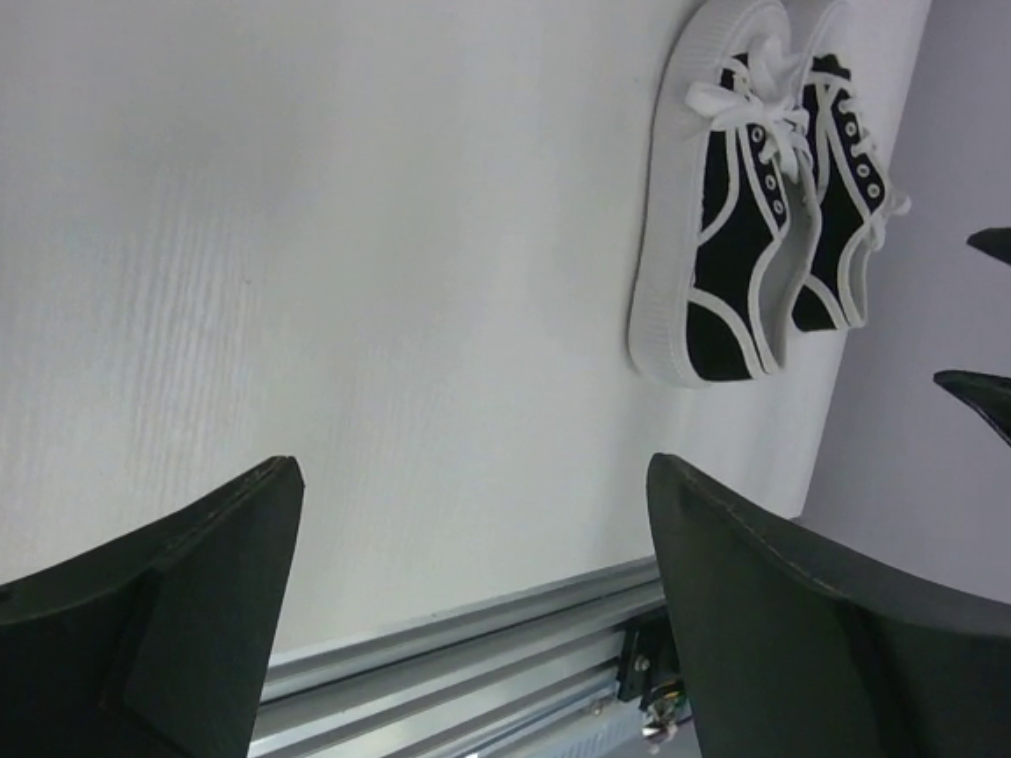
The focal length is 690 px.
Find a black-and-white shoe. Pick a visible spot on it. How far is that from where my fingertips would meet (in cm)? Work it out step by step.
Where the fingertips would meet: pixel (471, 473), depth ≈ 14.9 cm
Black-and-white shoe: pixel (857, 199), depth ≈ 46.4 cm
Forward = object depth - fingertip depth = 46.4 - 14.9 = 31.5 cm
Right of the fingertips ≈ 26.6 cm
Down from the fingertips ≈ -14.6 cm
Straight-line distance = √(forward² + right² + down²) = √(31.5² + 26.6² + (-14.6)²) = 43.7 cm
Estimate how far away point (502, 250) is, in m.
0.351
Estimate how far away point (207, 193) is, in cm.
24.3
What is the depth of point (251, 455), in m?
0.279
